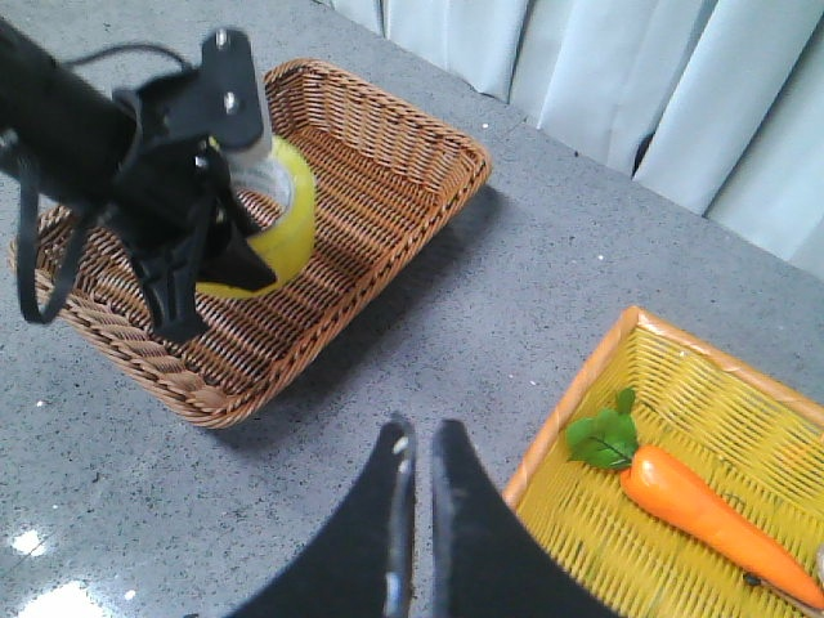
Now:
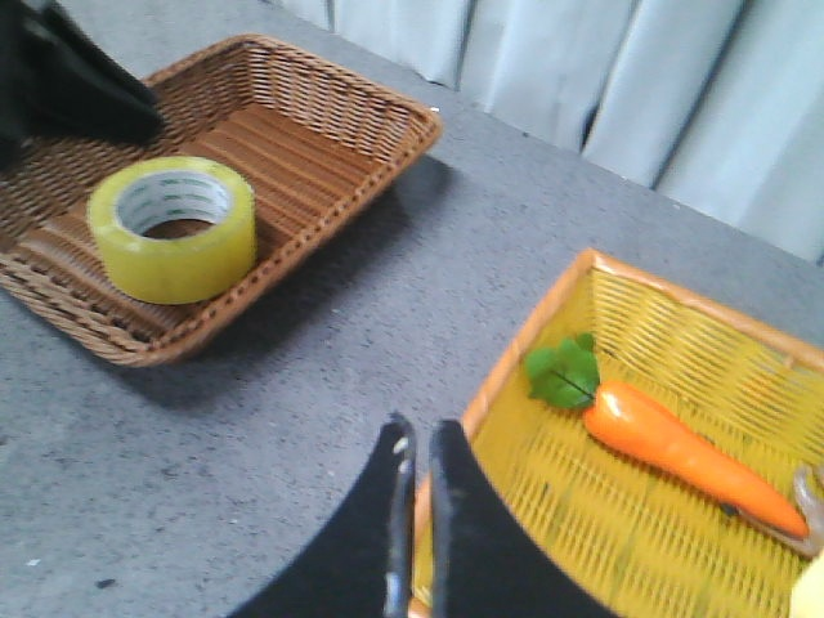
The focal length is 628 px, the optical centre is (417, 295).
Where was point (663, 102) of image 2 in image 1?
[721, 138]
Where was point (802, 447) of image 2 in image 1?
out of view
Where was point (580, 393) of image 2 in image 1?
[617, 455]
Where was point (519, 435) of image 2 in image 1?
[557, 495]
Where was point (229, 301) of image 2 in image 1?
[293, 361]
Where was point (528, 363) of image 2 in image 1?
[569, 433]
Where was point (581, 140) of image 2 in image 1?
[633, 164]
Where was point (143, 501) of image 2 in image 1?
[219, 541]
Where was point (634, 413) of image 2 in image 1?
[668, 483]
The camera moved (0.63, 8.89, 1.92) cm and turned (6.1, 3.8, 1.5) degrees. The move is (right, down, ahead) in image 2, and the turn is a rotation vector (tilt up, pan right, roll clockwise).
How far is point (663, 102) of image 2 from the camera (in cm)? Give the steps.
Same point in image 1: (721, 138)
Lens distortion: small
With the camera's turn undone = (721, 138) rotated by (-6.1, -3.8, -1.5) degrees = (662, 204)
Disparity in y = 204 - 102 = 102 px
Pixels from centre = 204 - 295 = -91 px
Depth = (focal length × move down - pixels from centre × move ahead) / disparity = (628 × 8.89 - (-91) × 1.92) / 102 = (5582.92 - (-174.72)) / 102 = 5757.64 / 102 = 56.4 cm
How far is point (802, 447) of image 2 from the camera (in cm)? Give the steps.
Same point in image 1: out of view, so can't triangulate
Estimated depth ≈ 41.7 cm
